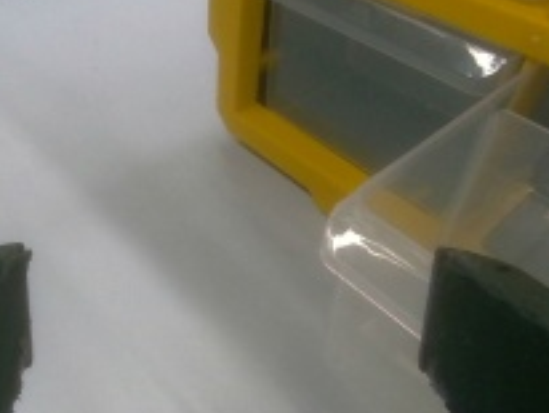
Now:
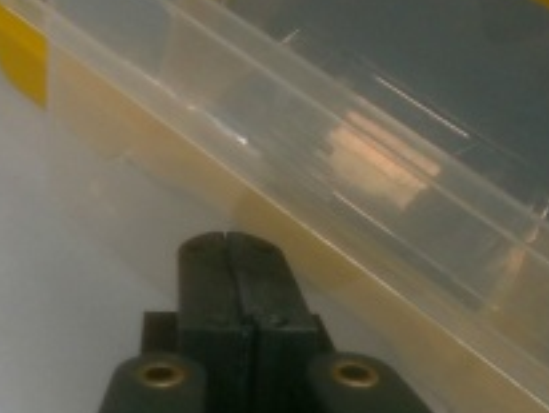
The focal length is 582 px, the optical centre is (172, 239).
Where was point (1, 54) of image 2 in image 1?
[314, 190]
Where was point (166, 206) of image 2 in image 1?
hidden
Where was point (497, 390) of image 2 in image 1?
out of view
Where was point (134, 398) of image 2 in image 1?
on the gripper
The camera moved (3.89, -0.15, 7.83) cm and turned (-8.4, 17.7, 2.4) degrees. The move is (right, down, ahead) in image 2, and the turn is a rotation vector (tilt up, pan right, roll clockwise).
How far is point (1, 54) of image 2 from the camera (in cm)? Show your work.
Same point in image 1: (314, 190)
Lens distortion: small
With the camera's turn undone = (314, 190) rotated by (8.4, -17.7, -2.4) degrees = (128, 102)
Parallax in x = 128 − 1 = 127 px
Pixels from centre = 128 − 172 = -44 px
Depth = (focal length × move right − pixels from centre × move ahead) ÷ parallax = (582 × 3.89 − (-44) × 7.83) ÷ 127 = (2263.98 − (-344.52)) ÷ 127 = 2608.5 ÷ 127 = 20.5 cm
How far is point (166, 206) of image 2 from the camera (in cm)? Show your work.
Same point in image 1: hidden, so can't triangulate
Depth by eye ≈ 12.8 cm
